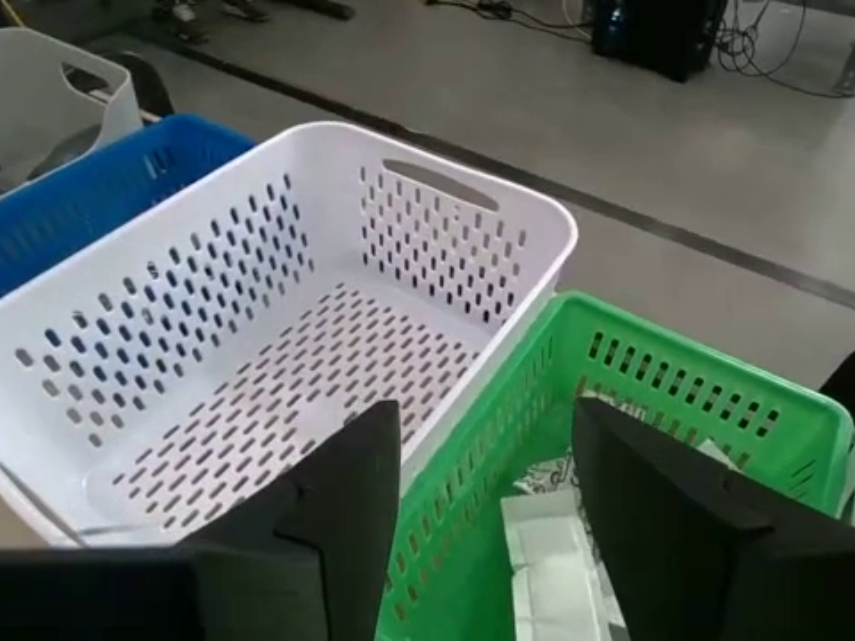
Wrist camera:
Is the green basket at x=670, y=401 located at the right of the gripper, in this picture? yes
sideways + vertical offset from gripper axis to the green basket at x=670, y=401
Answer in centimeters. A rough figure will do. right: 8 cm, down: 6 cm
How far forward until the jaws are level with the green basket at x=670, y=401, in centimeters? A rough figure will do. 11 cm
